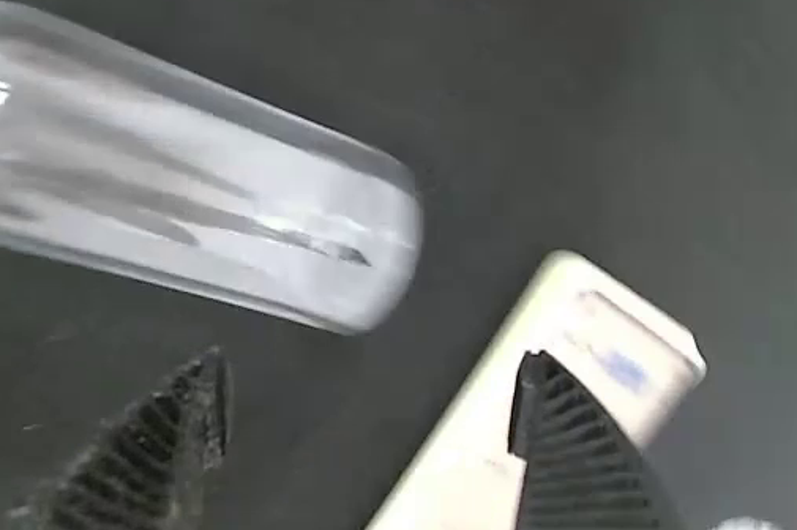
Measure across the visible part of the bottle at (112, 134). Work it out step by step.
Physical size ≈ 5.0 cm
Edge pixels: (80, 262), (134, 50)
Size in pixels = √((134 - 80)² + (262 - 50)²) = 219 px
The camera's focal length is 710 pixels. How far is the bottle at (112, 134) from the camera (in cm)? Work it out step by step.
Depth = focal length × physical size / size in pixels = 710 × 5.0 / 219 = 16.2 cm
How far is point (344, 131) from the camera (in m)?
0.179
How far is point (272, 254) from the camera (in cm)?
18.4
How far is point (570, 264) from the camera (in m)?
0.218
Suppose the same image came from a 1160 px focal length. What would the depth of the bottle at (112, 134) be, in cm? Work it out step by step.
Depth = focal length × physical size / size in pixels = 1160 × 5.0 / 219 = 26.5 cm
